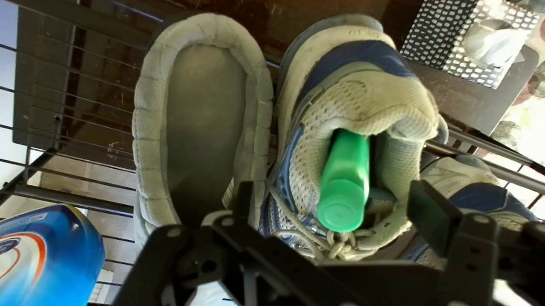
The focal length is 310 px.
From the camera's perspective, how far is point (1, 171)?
0.543 m

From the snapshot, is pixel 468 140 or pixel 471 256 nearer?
pixel 471 256

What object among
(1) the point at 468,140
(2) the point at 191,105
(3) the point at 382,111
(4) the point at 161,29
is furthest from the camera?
(1) the point at 468,140

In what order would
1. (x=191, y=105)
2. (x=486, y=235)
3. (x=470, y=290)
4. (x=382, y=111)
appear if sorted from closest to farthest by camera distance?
(x=470, y=290) → (x=486, y=235) → (x=382, y=111) → (x=191, y=105)

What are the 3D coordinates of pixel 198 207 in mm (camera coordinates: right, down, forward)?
(-63, 44, 259)

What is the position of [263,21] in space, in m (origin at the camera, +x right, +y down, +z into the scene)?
(-0.018, -0.224, 0.522)

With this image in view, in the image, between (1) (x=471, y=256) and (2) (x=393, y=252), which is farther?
(2) (x=393, y=252)

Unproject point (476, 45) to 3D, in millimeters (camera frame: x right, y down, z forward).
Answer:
(295, -160, 457)

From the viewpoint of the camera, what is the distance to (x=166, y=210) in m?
0.203

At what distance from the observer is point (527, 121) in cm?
115.1

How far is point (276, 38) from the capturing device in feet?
1.761

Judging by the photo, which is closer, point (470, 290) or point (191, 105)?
point (470, 290)

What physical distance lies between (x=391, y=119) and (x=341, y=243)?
96mm

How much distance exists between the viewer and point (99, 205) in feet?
1.489

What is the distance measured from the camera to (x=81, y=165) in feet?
1.891

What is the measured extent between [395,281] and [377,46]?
0.136m

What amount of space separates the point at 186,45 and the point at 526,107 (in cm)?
136.1

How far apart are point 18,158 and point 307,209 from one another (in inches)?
23.82

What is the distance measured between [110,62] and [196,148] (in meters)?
0.382

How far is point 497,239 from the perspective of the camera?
110 millimetres

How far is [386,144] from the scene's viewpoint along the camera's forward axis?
0.202 metres

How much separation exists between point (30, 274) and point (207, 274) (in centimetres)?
16.4

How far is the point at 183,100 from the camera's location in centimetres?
20.5
